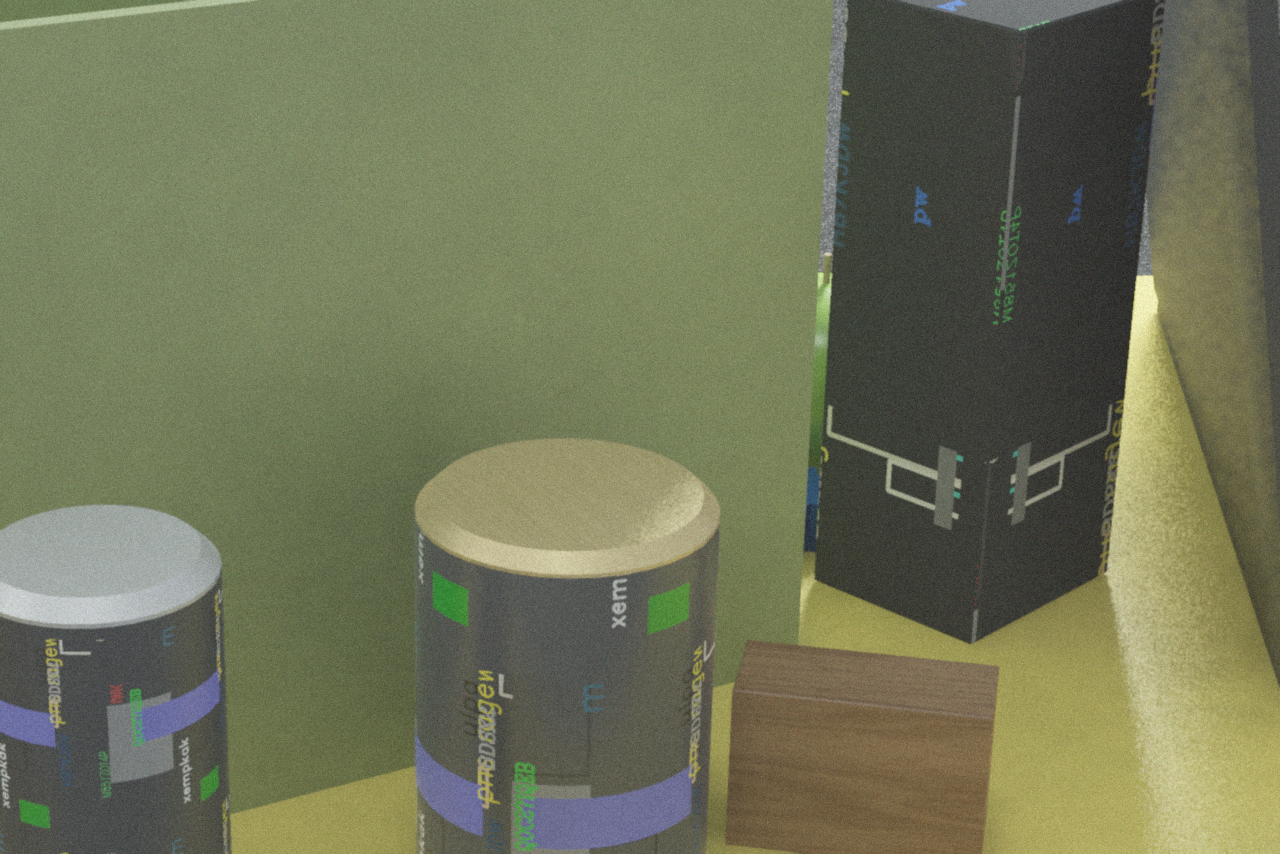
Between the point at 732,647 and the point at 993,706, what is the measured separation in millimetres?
119

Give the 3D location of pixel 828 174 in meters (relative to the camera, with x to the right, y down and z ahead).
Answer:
(0.287, -0.384, 4.284)

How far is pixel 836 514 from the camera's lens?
87.5 cm

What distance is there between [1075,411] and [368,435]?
0.24m

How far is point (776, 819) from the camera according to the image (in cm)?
73.7

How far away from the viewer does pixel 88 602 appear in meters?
0.57

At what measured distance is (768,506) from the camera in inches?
31.86

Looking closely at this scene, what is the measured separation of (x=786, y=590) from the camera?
824mm

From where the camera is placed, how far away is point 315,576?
738mm

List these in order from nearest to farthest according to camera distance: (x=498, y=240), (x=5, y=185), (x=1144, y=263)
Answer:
(x=5, y=185), (x=498, y=240), (x=1144, y=263)

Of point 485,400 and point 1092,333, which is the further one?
point 1092,333

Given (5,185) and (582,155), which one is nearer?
(5,185)

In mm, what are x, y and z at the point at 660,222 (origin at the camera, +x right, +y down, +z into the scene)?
(5, -55, 754)

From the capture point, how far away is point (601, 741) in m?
0.67

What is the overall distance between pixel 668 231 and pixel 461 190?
0.216 ft

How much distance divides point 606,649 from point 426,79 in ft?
0.50

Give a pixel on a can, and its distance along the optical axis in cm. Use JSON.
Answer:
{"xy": [564, 652], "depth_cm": 65.6}

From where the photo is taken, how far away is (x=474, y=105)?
712mm
